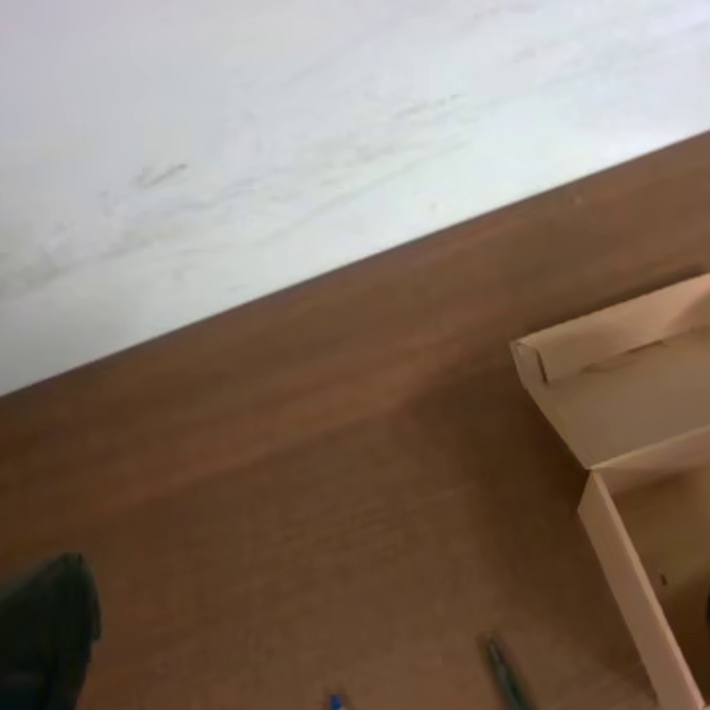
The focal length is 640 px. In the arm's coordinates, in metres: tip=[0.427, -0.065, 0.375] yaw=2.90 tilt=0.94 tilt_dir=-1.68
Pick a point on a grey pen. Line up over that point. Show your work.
Grey pen: pixel (503, 673)
Spot straight below the gripper: (503, 661)
Error right in the picture ≈ 0.000 m
Error up in the picture ≈ -0.007 m
Picture right, in the arm's axes = (cos(yaw), sin(yaw)) = (cos(2.90), sin(2.90)) = (-0.971, 0.239)
Picture up, in the arm's axes = (-sin(yaw), cos(yaw)) = (-0.239, -0.971)
Move = error right · picture right + error up · picture up = 0.000 · (-0.971, 0.239) + (-0.007) · (-0.239, -0.971) = (0.002, 0.007) m
Goal = tip + move = (0.427, -0.065) + (0.002, 0.007) = (0.429, -0.058) m
Distance to move = √(0.002² + 0.007²) = 0.007 m
Already lined up (within 0.02 m)? 0.007 < 0.02, so yes
